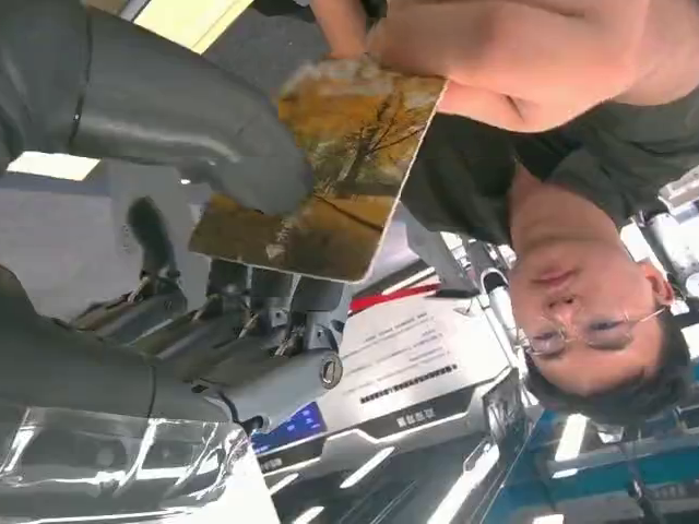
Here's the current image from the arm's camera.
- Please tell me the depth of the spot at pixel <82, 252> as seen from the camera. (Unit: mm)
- ~2334 millimeters
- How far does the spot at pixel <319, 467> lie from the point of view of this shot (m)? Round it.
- ~7.18 meters
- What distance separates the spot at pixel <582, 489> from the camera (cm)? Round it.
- ~380 centimeters
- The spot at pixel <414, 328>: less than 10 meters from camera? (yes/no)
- yes
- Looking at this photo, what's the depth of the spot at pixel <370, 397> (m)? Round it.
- ~7.49 meters
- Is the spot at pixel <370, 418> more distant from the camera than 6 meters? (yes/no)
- yes
